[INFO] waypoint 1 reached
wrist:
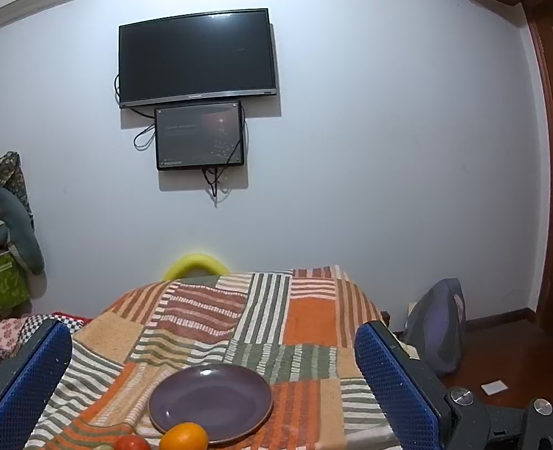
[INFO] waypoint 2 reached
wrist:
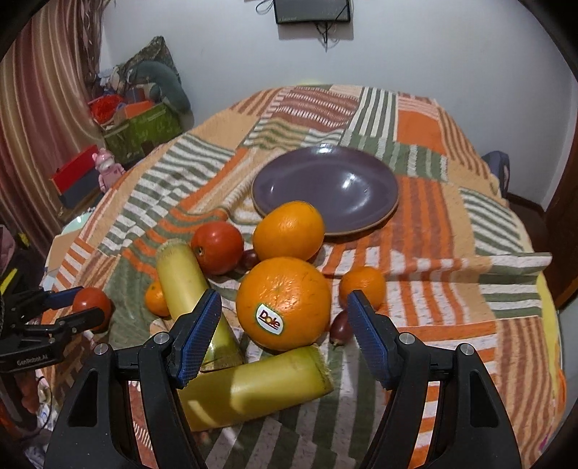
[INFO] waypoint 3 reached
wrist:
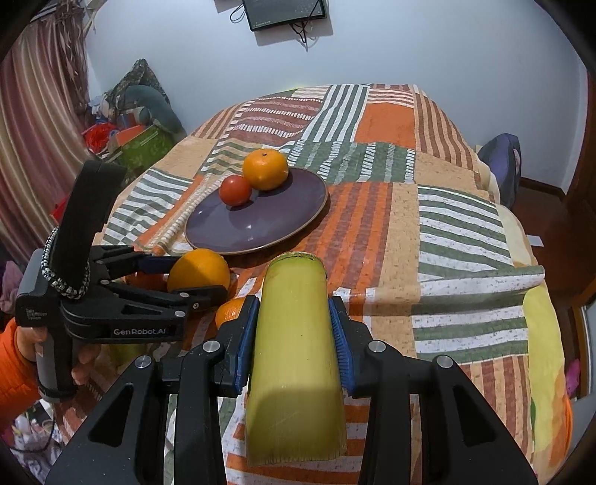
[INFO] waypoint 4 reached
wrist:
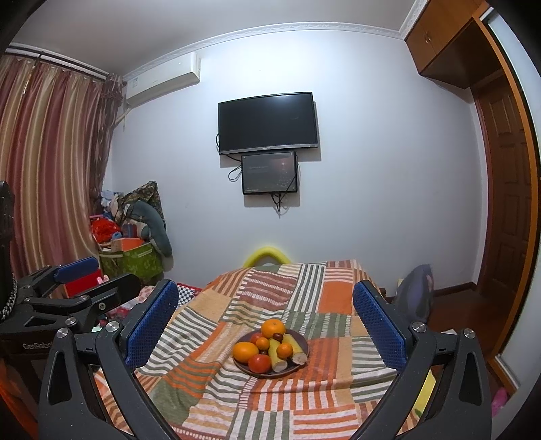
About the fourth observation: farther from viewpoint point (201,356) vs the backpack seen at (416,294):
The backpack seen at (416,294)
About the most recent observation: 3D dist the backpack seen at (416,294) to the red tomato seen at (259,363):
4.4 ft
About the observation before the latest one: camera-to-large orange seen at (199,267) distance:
0.6 ft
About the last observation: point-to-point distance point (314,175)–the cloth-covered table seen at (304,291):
3.1 ft
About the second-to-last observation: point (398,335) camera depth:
0.5 ft
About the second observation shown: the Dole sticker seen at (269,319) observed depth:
0.4 ft
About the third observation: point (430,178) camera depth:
1.0 ft
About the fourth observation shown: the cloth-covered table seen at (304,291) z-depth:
2.4 ft
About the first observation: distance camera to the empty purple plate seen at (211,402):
1.6 ft
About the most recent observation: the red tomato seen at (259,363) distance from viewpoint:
1.2 ft
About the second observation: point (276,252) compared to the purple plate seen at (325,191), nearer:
Point (276,252)
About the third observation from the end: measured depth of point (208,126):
1.4 ft
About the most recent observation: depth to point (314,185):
4.7 ft
